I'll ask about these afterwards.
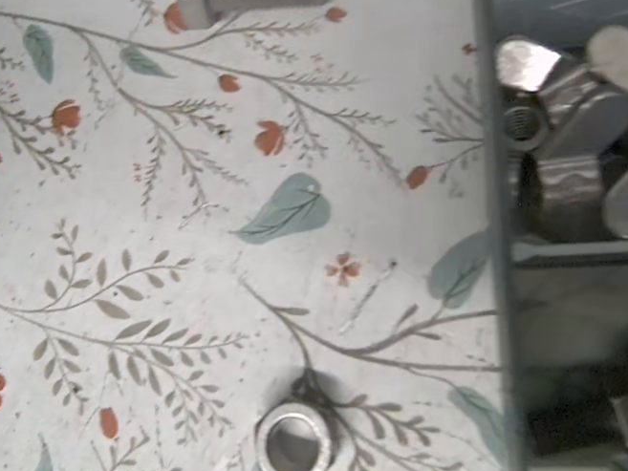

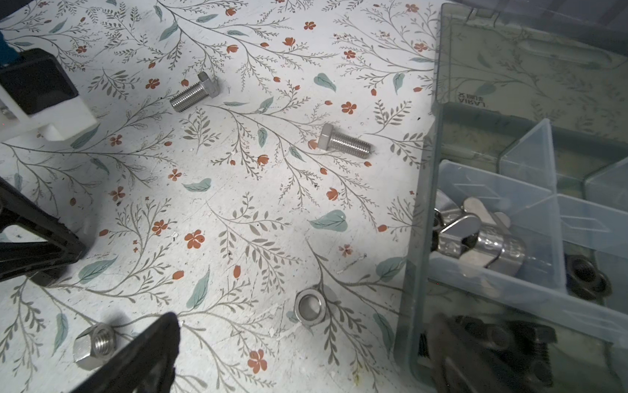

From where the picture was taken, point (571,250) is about 22 centimetres away.
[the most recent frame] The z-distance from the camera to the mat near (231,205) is 23 centimetres.
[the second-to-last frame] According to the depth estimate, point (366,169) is 22 centimetres from the camera.
